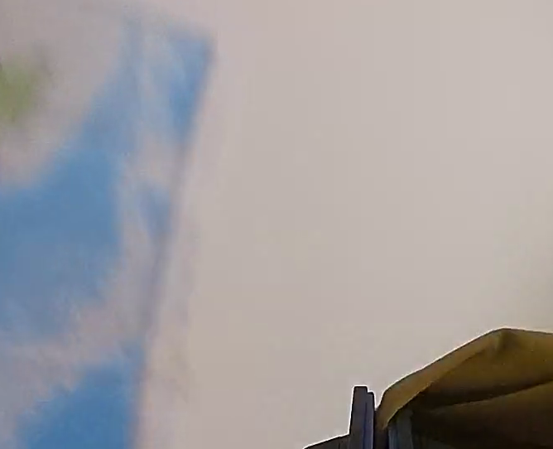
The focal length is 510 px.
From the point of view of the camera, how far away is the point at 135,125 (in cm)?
35.8

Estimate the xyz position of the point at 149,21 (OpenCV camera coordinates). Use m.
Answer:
(-0.103, -0.156, 0.364)

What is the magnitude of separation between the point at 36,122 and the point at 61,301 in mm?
122

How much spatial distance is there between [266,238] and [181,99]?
12.3 centimetres

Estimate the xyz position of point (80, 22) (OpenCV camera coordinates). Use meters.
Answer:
(-0.149, -0.149, 0.337)

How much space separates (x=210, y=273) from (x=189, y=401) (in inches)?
3.72

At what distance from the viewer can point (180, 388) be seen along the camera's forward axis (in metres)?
0.353

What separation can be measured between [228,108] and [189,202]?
76 mm

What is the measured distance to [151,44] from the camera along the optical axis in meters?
0.366

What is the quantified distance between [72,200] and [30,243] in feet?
0.135

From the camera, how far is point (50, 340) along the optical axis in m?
0.312

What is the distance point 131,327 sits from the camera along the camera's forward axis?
345 mm

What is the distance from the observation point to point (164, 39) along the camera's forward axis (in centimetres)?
37.1

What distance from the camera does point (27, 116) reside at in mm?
317

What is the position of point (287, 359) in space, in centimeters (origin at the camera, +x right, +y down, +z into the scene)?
(0.7, 10.6, 39.1)

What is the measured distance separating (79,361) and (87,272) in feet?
0.196

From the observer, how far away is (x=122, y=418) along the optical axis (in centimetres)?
33.3

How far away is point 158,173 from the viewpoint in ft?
1.181
